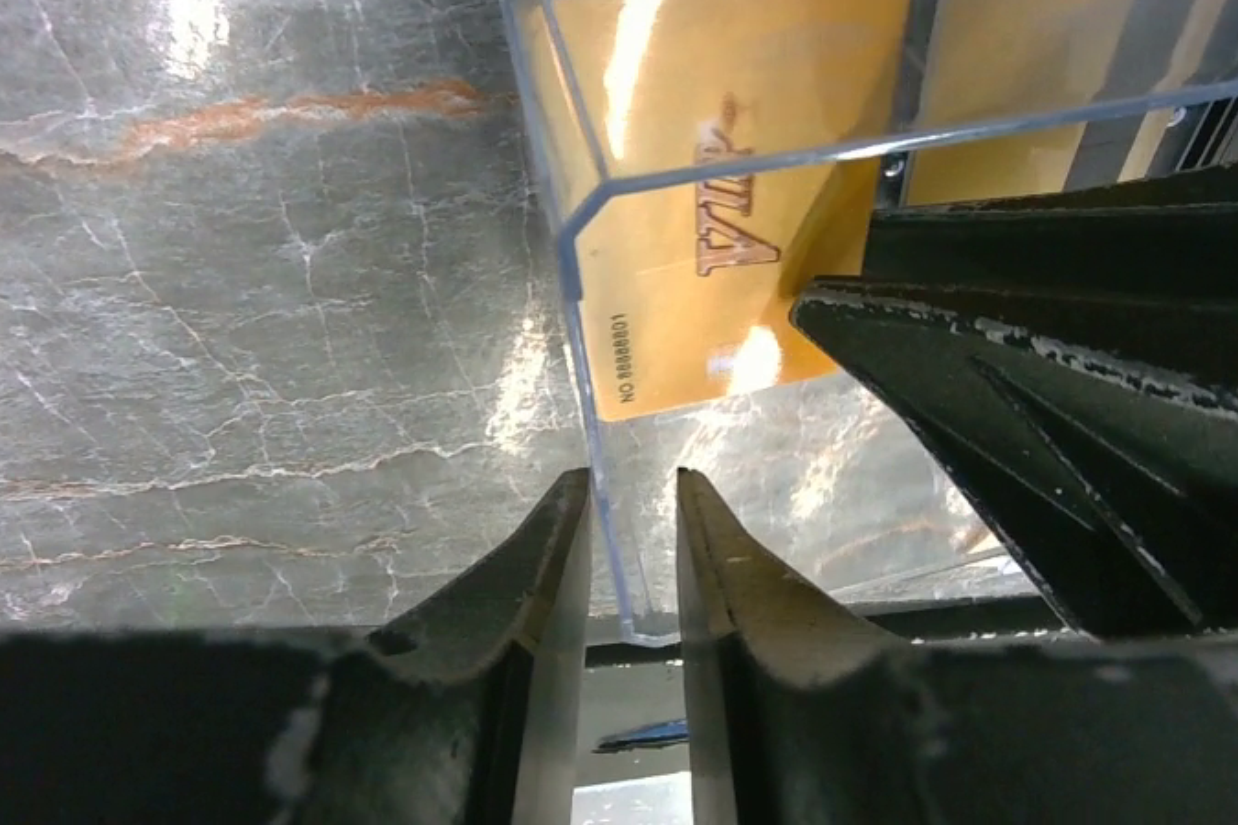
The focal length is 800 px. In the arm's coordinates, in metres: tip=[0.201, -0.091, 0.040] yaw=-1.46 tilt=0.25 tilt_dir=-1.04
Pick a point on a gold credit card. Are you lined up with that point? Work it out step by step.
Gold credit card: pixel (716, 202)
Spot straight below the gripper: (610, 405)
Gap right in the image: about 0.018 m
Gap up in the image: about 0.046 m
Image right, in the arm's axes = (cos(yaw), sin(yaw)) = (cos(-1.46), sin(-1.46)) = (0.111, -0.994)
Image up, in the arm's axes = (-sin(yaw), cos(yaw)) = (0.994, 0.111)
Move = gap right * image right + gap up * image up = 0.018 * (0.111, -0.994) + 0.046 * (0.994, 0.111) = (0.048, -0.013) m
New position = tip + move = (0.201, -0.091) + (0.048, -0.013) = (0.249, -0.104) m
Length of the move = sqrt(0.048^2 + (-0.013)^2) = 0.050 m
Lined up (within 0.02 m)? 0.050 >= 0.02, so no
